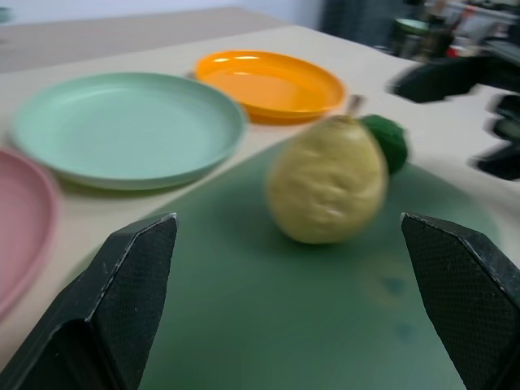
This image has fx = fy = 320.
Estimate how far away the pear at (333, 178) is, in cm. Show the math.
Actual span ≈ 7.7 cm
Opposite edges: (274, 220), (379, 148)
Span in the image = √((379 - 274)² + (220 - 148)²) = 127 px
Distance = focal length × actual span / span in the image = 320 × 7.7 / 127 = 19.4 cm
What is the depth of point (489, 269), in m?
0.065
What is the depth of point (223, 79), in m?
0.437
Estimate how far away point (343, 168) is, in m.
0.176
